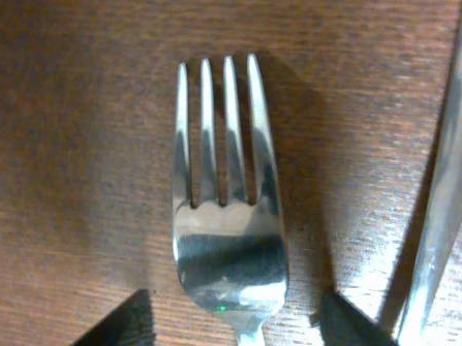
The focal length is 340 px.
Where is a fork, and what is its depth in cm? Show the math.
Position in the image: (229, 241)
Endpoints: (173, 221), (280, 210)
Apparent size = sqrt((280 - 173)^2 + (221 - 210)^2) = 108 px
Real size: about 2.5 cm
Depth = focal length * real size / apparent size = 340 * 2.5 / 108 = 7.9 cm
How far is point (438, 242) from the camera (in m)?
0.09
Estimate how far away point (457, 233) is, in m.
0.09
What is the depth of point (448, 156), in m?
0.08
